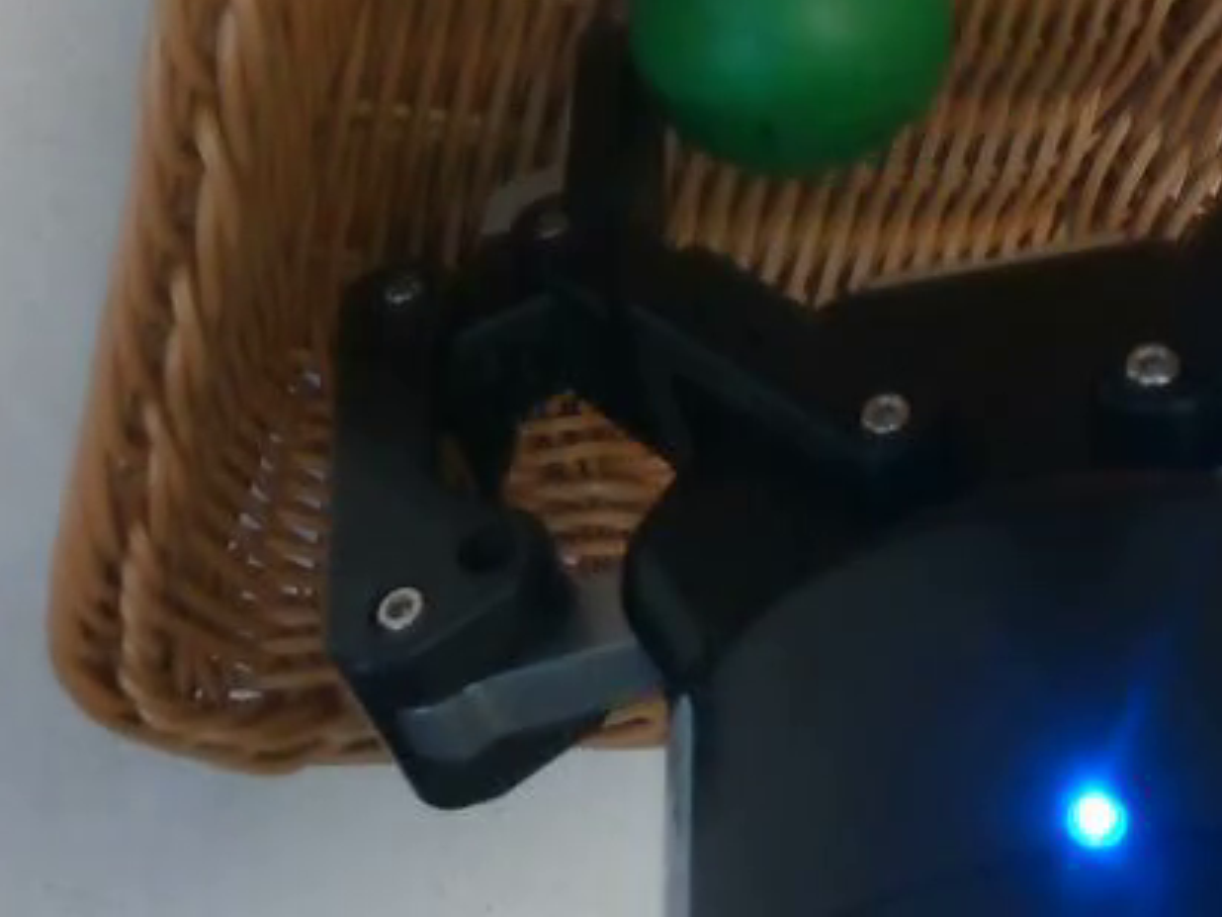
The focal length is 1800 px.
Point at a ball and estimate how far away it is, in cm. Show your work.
Location: (790, 16)
Edges: (627, 13), (953, 13)
Size in pixels = 953 - 627 = 326 px
Actual size ≈ 4.4 cm
Depth = focal length · actual size / size in pixels = 1800 · 4.4 / 326 = 24.3 cm
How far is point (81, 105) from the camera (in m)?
0.272
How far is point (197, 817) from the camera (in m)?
0.391
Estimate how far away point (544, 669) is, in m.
0.146
